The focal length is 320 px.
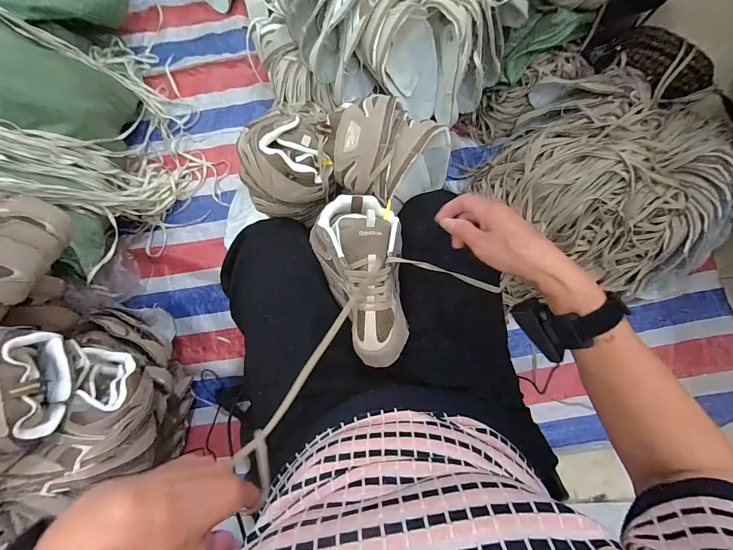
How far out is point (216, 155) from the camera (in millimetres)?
833

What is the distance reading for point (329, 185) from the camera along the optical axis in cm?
48.6

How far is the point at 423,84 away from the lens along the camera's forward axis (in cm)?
71.2

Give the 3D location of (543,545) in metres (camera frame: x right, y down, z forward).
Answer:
(0.102, 0.155, 0.185)

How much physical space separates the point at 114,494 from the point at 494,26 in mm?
880

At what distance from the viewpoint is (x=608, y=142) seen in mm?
563

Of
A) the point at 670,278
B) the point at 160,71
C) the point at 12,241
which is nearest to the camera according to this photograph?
the point at 12,241

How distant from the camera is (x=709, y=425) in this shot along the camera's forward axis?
10.37 inches

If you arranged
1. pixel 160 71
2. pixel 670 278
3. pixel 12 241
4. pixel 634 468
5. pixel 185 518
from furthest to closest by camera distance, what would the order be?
pixel 160 71
pixel 670 278
pixel 12 241
pixel 634 468
pixel 185 518

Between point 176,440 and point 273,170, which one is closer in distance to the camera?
point 273,170

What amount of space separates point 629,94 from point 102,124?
1.093m

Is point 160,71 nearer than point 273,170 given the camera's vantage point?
No

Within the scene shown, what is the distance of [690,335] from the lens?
2.371 feet

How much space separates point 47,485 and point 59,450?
0.047 m

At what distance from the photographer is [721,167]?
23.74 inches

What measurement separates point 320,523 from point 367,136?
410mm

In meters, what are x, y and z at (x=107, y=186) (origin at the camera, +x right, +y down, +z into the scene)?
(-0.574, -0.196, 0.713)

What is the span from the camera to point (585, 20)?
648 mm

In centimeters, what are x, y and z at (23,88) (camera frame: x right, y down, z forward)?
(-59.9, -32.6, 56.3)

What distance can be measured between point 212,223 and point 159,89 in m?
0.385

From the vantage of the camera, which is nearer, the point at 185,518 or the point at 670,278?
the point at 185,518

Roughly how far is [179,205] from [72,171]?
212 mm

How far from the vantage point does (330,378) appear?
1.458 ft
